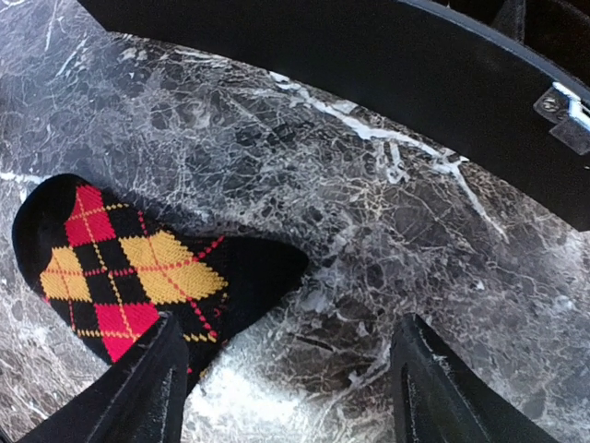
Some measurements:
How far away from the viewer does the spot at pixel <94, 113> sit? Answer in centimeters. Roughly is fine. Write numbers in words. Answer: Eighteen centimetres.
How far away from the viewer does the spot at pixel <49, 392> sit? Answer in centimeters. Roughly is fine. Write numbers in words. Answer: Fifteen centimetres.
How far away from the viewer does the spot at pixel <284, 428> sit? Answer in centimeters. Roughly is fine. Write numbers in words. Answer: Thirteen centimetres.
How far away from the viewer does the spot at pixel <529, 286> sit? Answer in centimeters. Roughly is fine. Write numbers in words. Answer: Twelve centimetres.
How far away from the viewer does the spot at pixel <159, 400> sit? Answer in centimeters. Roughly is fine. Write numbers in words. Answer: Six centimetres.
